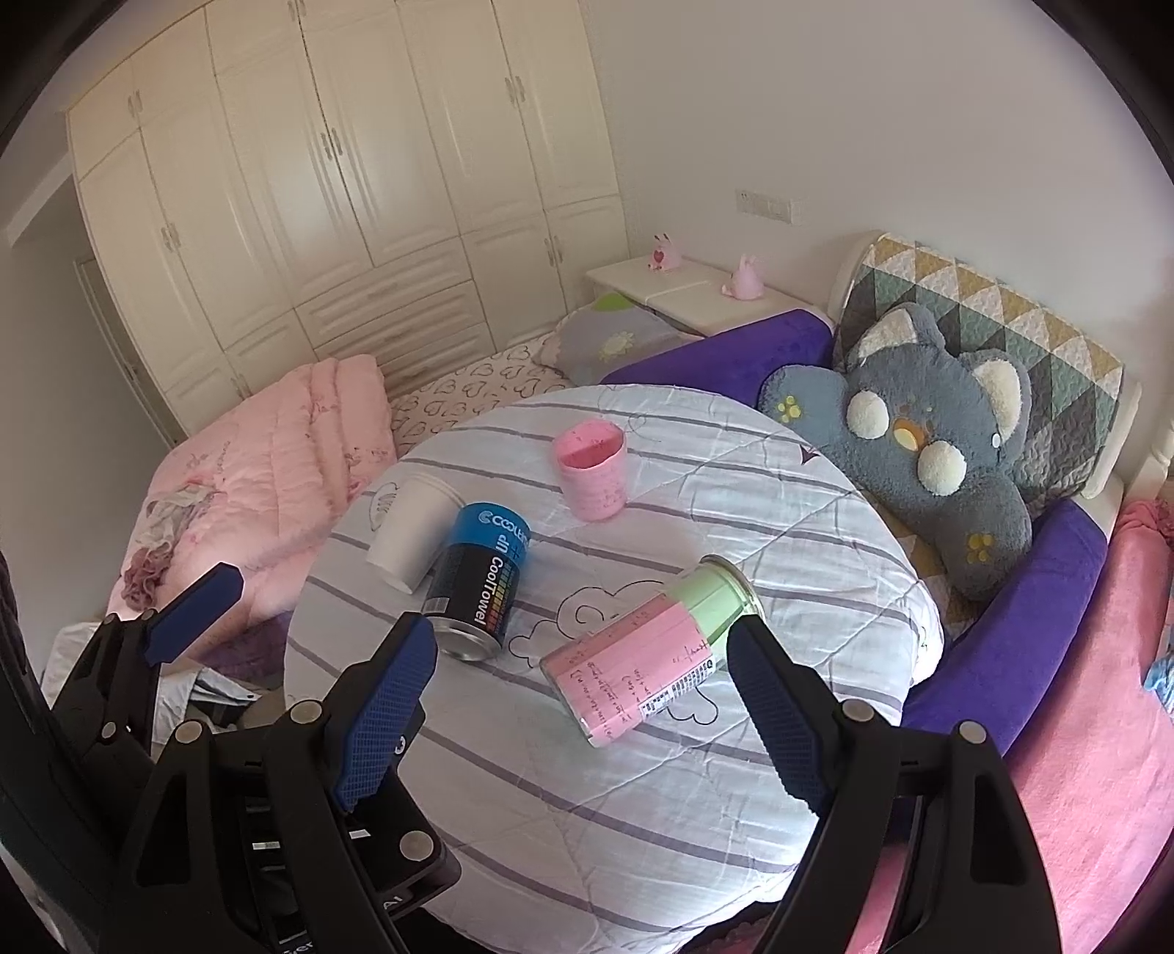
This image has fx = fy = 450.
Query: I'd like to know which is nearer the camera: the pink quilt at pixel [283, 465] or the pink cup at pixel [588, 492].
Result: Should be the pink cup.
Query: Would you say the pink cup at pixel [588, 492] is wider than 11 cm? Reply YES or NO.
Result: NO
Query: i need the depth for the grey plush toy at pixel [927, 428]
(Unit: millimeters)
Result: About 608 mm.
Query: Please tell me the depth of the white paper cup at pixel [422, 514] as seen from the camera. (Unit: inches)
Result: Close to 14.7 in.
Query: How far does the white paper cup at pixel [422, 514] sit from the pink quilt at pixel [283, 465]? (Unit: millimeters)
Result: Straight line: 823 mm.
